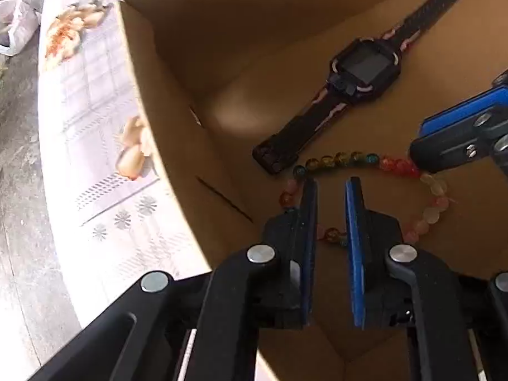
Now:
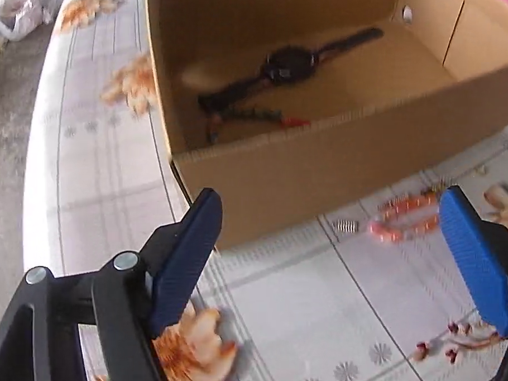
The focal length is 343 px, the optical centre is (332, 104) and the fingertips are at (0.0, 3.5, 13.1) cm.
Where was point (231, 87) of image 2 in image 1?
[293, 126]
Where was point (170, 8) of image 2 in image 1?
[174, 20]
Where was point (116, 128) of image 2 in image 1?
[153, 216]
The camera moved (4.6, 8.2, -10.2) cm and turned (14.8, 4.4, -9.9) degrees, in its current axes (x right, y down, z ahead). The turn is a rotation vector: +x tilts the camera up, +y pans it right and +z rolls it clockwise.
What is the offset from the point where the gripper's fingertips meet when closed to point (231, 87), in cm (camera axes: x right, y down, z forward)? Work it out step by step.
In image 1: (293, 126)
Lens distortion: small
Without the rotation = (293, 126) rotated by (-14.8, -4.4, 9.9) degrees = (252, 209)
Parallax in y = 209 - 87 = 122 px
Pixels from centre = 209 - 104 = 105 px
Depth = (focal length * move down - pixels from centre * move ahead) / parallax = (343 * 8.2 - 105 * (-10.2)) / 122 = (2812.6 - (-1071)) / 122 = 3883.6 / 122 = 31.8 cm
Right of the camera ~ -9.6 cm
Down from the camera ~ -1.6 cm
From the fingertips = (right, down, depth) - fingertips = (-9.6, -1.6, 31.8) - (0.0, 3.5, 13.1) = (-9.6, -5.1, 18.7) cm
Between the fingers? no
